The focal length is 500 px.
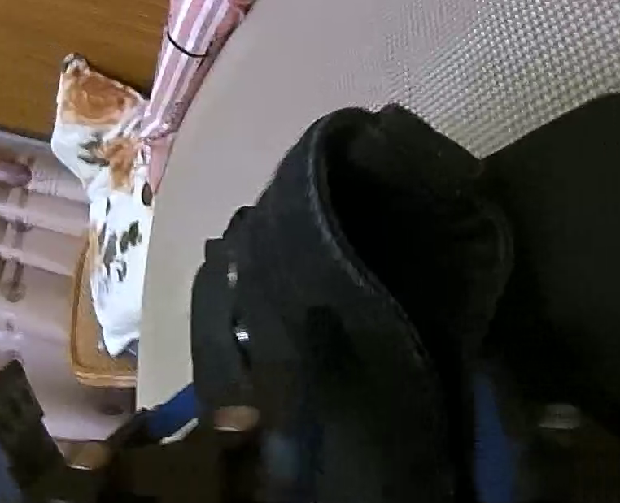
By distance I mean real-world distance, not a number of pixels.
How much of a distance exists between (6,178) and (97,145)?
411 millimetres

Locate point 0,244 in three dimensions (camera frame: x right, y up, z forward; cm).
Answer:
(-84.5, -0.8, 117.5)

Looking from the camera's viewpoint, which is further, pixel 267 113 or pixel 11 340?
pixel 11 340

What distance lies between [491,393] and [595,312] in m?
0.033

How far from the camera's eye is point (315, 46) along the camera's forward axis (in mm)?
286

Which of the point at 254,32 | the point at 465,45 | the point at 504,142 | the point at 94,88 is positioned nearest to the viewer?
the point at 504,142

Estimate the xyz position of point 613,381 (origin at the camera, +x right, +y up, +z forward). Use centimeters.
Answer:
(6.2, -2.9, 8.8)

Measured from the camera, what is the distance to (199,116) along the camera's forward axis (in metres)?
0.582

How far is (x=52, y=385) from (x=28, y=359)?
0.091 meters

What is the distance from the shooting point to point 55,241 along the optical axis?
4.085 ft

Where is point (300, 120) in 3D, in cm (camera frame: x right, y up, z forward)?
(-0.6, 7.5, 28.4)

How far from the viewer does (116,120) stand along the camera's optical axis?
940 millimetres

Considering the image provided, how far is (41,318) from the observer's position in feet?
3.939

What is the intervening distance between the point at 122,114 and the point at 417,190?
0.955m

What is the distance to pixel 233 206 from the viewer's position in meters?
0.379

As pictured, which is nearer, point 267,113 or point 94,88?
point 267,113

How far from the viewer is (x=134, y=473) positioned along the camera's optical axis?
2.99 inches

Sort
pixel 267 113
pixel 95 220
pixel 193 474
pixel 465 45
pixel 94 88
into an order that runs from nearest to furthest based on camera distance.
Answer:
pixel 193 474, pixel 465 45, pixel 267 113, pixel 94 88, pixel 95 220

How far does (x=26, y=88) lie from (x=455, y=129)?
3.657 ft

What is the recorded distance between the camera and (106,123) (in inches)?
37.04

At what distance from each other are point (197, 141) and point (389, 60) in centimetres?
40.4

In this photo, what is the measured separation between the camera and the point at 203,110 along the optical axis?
577 millimetres

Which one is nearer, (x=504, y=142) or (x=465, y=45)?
(x=504, y=142)
